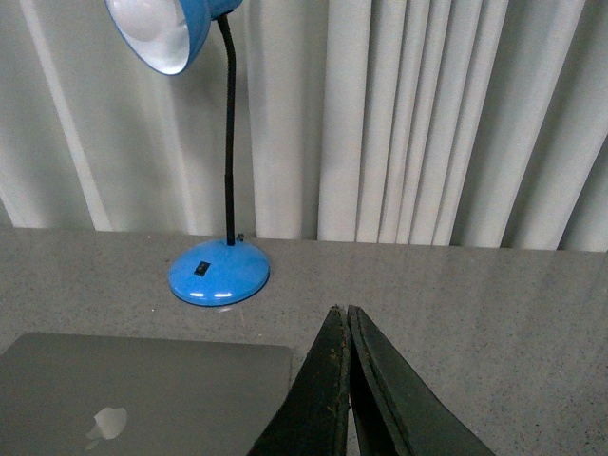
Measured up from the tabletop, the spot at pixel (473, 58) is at 28.0 centimetres.
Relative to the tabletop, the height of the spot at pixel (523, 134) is 18.7 centimetres.
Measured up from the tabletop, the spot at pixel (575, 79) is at 25.4 centimetres.
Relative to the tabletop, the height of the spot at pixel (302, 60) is 27.0 centimetres.
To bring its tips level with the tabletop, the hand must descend 25.7 centimetres.
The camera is 32.8 centimetres above the tabletop.
